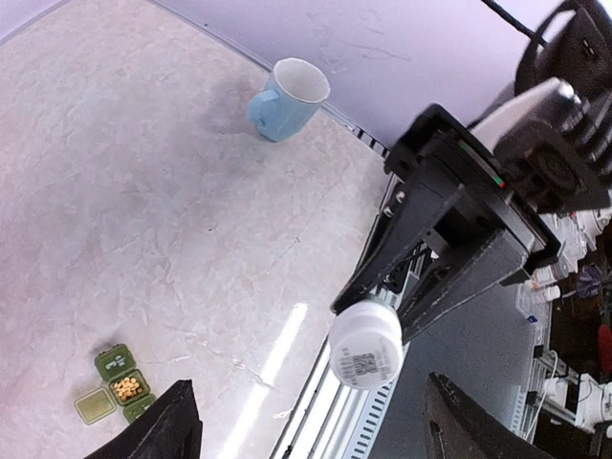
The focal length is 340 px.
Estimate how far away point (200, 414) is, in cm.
32.6
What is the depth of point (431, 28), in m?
0.447
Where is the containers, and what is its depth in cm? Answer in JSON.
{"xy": [118, 385], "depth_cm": 29.5}
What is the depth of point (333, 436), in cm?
37.8
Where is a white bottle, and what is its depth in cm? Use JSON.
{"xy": [365, 342], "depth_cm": 10.6}
